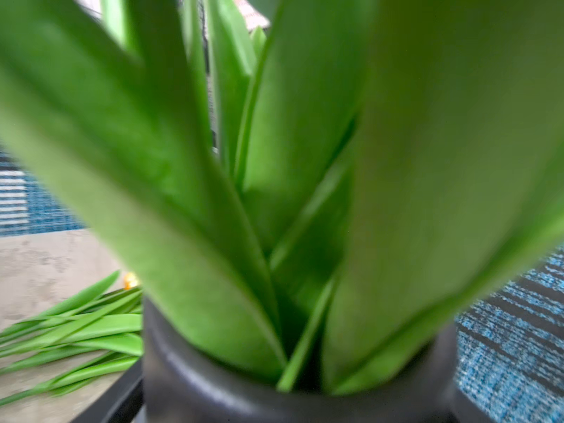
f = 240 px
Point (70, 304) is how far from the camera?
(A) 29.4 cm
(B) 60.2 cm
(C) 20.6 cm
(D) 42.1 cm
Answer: (A)
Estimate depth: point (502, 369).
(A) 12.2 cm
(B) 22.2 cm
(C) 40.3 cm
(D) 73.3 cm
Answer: (B)
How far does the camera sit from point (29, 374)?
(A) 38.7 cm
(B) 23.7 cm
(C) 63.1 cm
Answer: (B)
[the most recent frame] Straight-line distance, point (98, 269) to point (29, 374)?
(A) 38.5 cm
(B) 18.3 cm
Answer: (B)
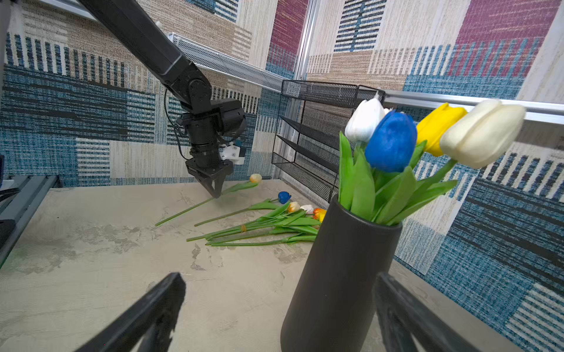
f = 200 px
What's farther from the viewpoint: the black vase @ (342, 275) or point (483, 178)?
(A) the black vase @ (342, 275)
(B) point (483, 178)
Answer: (B)
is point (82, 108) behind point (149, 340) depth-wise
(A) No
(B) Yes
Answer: (B)
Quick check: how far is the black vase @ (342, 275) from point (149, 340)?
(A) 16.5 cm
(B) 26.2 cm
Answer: (A)
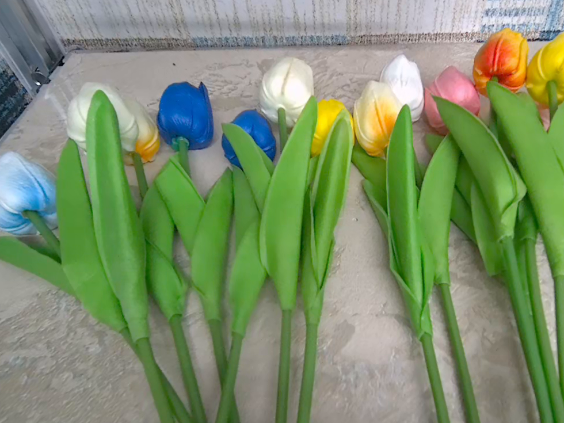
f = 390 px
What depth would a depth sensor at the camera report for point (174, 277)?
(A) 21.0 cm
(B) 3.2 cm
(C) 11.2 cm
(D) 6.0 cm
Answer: (A)
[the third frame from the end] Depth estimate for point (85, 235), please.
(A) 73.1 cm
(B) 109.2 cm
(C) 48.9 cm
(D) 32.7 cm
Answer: (C)
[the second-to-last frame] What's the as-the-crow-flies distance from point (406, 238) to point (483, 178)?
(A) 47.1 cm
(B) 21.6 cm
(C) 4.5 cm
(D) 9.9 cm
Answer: (B)
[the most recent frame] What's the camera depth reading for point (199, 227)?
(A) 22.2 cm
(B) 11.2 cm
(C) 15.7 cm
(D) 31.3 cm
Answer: (A)
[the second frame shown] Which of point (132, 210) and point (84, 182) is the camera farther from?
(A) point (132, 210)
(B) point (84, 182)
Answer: (B)
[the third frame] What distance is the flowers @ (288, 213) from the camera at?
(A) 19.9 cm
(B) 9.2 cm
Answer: (A)
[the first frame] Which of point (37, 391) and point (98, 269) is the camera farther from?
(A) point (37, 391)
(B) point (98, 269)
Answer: (B)
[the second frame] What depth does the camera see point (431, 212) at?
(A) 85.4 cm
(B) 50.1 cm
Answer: (B)
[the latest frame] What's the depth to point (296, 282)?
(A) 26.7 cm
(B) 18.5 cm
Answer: (B)
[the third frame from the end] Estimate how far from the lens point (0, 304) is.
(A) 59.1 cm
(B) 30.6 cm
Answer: (B)
